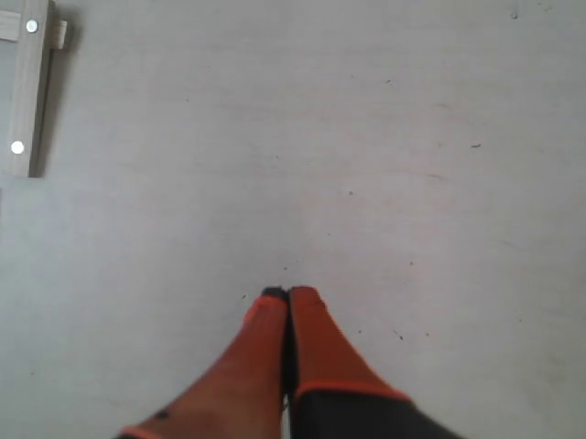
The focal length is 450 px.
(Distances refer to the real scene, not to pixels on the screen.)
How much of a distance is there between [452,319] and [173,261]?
0.17 metres

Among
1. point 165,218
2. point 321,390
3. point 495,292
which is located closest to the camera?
point 321,390

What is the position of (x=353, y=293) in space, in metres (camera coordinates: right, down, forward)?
(0.036, 0.053, 0.262)

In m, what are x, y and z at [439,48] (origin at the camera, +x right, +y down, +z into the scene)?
(0.085, -0.088, 0.263)

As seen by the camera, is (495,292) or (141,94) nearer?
(495,292)

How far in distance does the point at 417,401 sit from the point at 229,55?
231 mm

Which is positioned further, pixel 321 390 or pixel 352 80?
pixel 352 80

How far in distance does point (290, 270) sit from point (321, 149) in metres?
0.07

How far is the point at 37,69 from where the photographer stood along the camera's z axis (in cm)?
27.5

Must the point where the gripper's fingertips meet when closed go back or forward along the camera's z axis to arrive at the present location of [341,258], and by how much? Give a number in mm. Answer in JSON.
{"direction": "forward", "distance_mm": 143}

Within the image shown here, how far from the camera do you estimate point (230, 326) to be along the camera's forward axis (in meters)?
0.27

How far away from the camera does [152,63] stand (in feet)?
0.92

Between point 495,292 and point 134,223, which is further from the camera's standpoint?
point 134,223

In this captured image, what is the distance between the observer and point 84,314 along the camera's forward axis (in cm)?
27.7

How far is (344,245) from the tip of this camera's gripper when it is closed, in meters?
0.15

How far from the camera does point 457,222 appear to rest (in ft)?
0.84

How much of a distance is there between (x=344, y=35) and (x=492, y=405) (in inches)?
8.94

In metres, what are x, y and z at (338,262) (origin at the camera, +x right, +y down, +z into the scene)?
(0.027, 0.036, 0.264)

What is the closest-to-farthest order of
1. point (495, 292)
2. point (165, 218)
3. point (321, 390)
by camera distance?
point (321, 390) < point (495, 292) < point (165, 218)

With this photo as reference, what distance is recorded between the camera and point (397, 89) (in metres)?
0.27

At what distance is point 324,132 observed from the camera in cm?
26.8

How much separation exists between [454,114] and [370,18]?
0.07 metres

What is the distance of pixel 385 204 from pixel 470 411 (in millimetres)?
124

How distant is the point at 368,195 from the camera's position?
264 mm

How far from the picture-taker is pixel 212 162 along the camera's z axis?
274 mm

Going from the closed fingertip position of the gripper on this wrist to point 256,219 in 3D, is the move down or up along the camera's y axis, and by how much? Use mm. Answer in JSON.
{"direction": "up", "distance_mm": 21}

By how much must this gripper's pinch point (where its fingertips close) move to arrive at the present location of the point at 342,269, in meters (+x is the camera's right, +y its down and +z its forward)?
(0.030, 0.008, 0.143)
